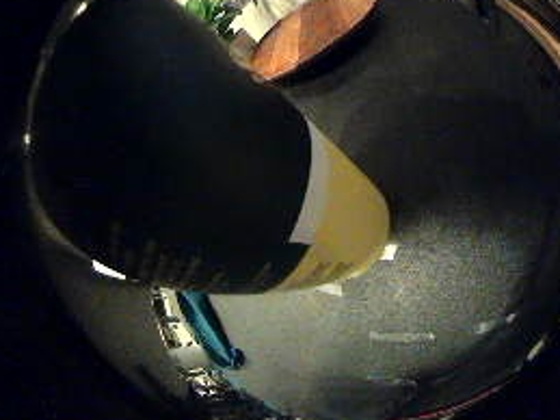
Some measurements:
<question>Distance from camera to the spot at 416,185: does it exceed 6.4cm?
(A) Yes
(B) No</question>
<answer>A</answer>
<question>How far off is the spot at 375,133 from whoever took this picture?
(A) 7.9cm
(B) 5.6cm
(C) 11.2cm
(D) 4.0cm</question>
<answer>C</answer>
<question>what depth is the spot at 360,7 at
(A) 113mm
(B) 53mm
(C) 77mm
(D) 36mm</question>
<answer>C</answer>
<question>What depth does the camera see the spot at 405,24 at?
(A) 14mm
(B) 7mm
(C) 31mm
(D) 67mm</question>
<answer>D</answer>
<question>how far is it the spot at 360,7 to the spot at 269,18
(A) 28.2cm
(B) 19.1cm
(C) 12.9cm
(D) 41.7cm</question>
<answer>A</answer>
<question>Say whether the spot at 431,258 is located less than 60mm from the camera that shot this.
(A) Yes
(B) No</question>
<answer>B</answer>
